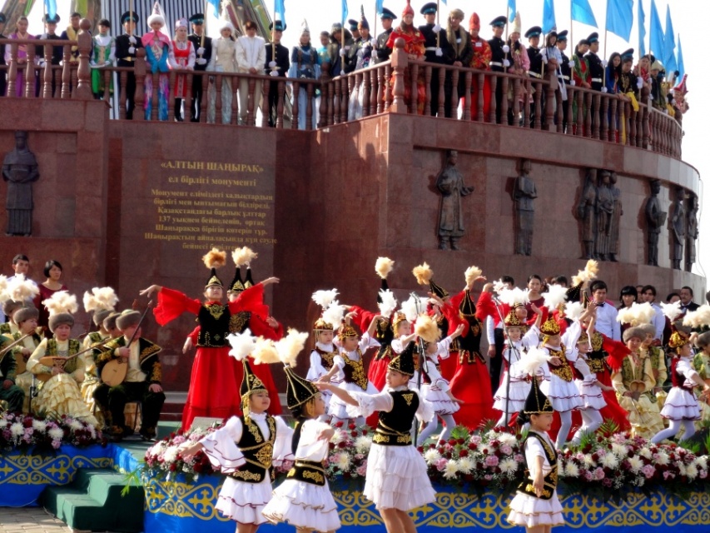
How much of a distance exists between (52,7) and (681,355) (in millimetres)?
14732

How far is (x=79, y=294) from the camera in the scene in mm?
17781

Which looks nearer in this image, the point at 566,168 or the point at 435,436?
the point at 435,436

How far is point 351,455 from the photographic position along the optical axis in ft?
35.2

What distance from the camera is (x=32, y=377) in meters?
13.5

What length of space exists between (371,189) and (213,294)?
17.8 ft

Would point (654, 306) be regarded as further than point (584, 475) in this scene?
Yes

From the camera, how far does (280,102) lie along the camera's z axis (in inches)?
763

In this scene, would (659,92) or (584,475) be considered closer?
(584,475)

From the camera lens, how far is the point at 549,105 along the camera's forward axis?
19.5 metres

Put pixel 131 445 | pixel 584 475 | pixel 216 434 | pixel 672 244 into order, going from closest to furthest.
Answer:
pixel 216 434 → pixel 584 475 → pixel 131 445 → pixel 672 244

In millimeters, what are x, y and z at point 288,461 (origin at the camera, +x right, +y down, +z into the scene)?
(-545, 1599, 10297)

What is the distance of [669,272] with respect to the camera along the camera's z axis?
71.2ft

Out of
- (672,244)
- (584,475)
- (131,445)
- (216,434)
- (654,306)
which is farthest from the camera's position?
(672,244)

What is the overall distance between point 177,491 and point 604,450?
3.76 meters

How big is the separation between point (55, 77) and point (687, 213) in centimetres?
1155

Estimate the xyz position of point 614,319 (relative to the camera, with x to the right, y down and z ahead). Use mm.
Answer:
(3399, 692, 16453)

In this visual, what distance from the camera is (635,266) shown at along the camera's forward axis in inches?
814

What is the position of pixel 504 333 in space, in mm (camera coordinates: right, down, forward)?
(1814, 811, 15219)

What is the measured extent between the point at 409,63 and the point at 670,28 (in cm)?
908

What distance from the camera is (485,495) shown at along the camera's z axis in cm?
1088

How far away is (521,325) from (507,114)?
5.65m

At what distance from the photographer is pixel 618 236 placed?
67.1 ft
